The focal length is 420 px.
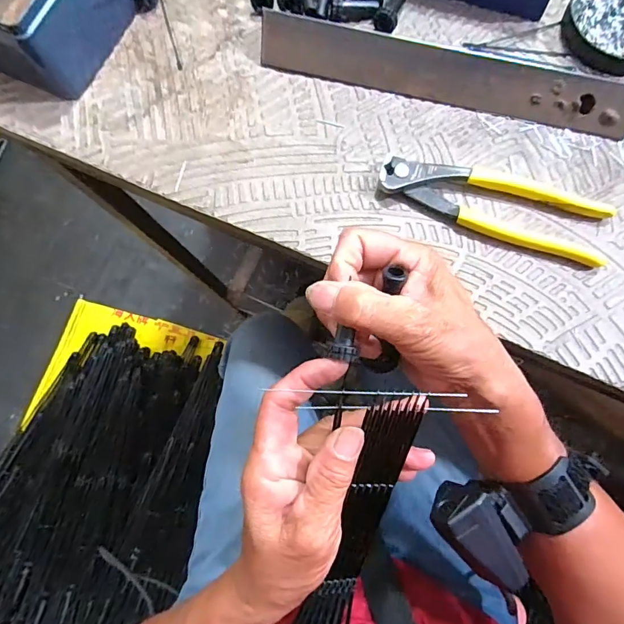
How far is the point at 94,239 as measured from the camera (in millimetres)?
1212

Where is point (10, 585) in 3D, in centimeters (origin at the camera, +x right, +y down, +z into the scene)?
(-60.2, 55.3, 89.0)

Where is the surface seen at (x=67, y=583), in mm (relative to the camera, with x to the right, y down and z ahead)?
(-482, 542, 869)

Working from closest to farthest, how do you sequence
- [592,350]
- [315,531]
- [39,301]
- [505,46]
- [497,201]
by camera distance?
[315,531]
[592,350]
[497,201]
[505,46]
[39,301]

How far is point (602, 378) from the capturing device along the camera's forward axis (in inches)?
10.40

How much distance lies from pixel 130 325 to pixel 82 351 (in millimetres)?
127

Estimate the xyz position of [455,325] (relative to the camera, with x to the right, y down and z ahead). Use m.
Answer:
(0.074, 0.007, 0.207)

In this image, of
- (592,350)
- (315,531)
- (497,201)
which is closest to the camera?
(315,531)

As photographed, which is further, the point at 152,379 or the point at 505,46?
the point at 152,379

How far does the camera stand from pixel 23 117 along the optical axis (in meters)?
0.358

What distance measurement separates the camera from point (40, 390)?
3.679ft

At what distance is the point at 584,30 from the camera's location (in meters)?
0.317

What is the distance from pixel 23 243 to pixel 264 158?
1.178m

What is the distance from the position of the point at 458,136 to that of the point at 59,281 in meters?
1.180

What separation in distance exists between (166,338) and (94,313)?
0.224 m

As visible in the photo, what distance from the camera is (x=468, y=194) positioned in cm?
30.5

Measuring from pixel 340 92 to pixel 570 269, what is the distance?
0.722ft

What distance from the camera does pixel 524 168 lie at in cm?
30.6

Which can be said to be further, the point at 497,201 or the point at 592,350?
the point at 497,201

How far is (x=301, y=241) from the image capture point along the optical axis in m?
0.308

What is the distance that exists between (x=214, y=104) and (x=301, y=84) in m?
0.070

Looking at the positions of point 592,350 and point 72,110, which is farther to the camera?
point 72,110

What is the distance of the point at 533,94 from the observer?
0.306m
